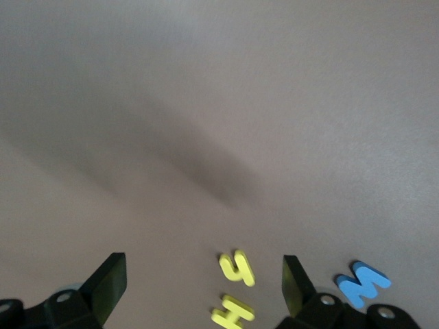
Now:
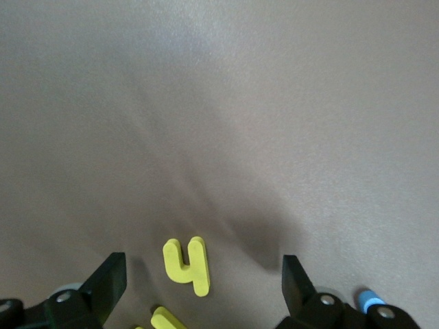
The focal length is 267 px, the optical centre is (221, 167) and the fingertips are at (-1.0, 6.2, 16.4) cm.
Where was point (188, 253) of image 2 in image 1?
[236, 262]
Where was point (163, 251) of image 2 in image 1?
[220, 264]
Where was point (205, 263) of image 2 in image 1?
[248, 266]
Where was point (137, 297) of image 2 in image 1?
[205, 289]
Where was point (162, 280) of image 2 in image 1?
[223, 279]
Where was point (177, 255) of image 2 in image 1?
[229, 265]
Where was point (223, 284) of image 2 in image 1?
[264, 276]
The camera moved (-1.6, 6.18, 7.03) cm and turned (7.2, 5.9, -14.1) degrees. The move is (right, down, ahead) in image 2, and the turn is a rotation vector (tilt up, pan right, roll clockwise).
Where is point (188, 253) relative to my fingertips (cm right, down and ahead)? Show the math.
Match in image 1: (236, 262)
Lens distortion: small
Corrected for the turn = (236, 262) rotated by (-7.2, -5.9, 14.1) degrees = (179, 299)
Parallax in y = 299 − 253 = 46 px
Pixels from centre = 299 − 167 = 132 px
Depth = (focal length × move down − pixels from centre × move ahead) ÷ parallax = (267 × 6.18 − 132 × 7.03) ÷ 46 = (1650.06 − 927.96) ÷ 46 = 722.1 ÷ 46 = 15.7 cm
Right of the camera = (x − centre x) × depth ÷ focal length = (188 − 221) × 15.7 ÷ 267 = -1.9 cm
Down from the camera = (y − centre y) × depth ÷ focal length = (253 − 167) × 15.7 ÷ 267 = 5.1 cm
From the fingertips = (right, down, depth) − fingertips = (-1.9, 5.1, 15.7) − (-1.0, 6.2, 16.4) = (-0.9, -1.1, -0.7) cm
Would the fingertips close on that exact spot? maybe
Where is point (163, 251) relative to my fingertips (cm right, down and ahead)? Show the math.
Match in image 1: (220, 264)
Lens distortion: small
Corrected for the turn = (220, 264) rotated by (-7.2, -5.9, 14.1) degrees = (162, 298)
Parallax in y = 298 − 251 = 47 px
Pixels from centre = 298 − 167 = 131 px
Depth = (focal length × move down − pixels from centre × move ahead) ÷ parallax = (267 × 6.18 − 131 × 7.03) ÷ 47 = (1650.06 − 920.93) ÷ 47 = 729.13 ÷ 47 = 15.5 cm
Right of the camera = (x − centre x) × depth ÷ focal length = (163 − 221) × 15.5 ÷ 267 = -3.4 cm
Down from the camera = (y − centre y) × depth ÷ focal length = (251 − 167) × 15.5 ÷ 267 = 4.9 cm
From the fingertips = (right, down, depth) − fingertips = (-3.4, 4.9, 15.5) − (-1.0, 6.2, 16.4) = (-2.4, -1.3, -0.9) cm
Would the fingertips close on that exact spot? maybe
